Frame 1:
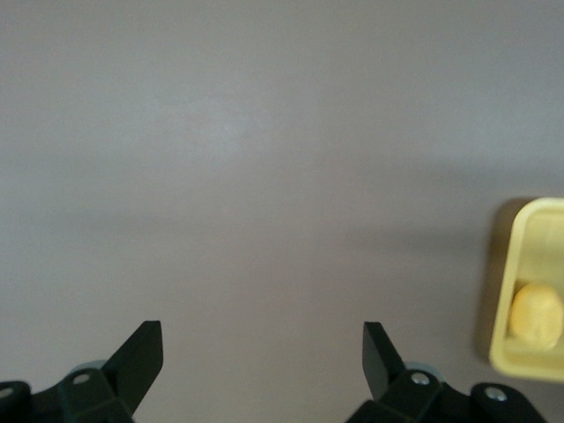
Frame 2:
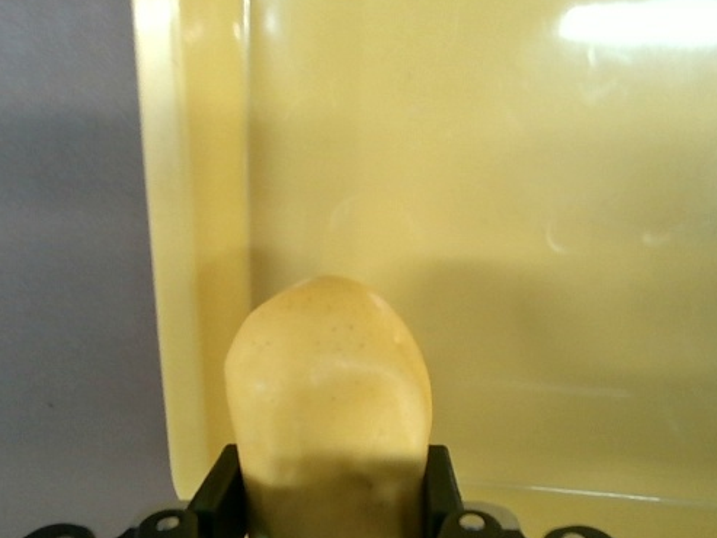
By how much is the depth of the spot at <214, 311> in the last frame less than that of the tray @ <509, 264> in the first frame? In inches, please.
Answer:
10 inches
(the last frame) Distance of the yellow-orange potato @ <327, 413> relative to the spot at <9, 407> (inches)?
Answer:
8 inches
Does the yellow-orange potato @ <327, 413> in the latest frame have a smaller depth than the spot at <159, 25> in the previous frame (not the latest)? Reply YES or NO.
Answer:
YES
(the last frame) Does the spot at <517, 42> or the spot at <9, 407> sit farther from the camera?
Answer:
the spot at <9, 407>
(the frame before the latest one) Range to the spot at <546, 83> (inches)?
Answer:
17 inches
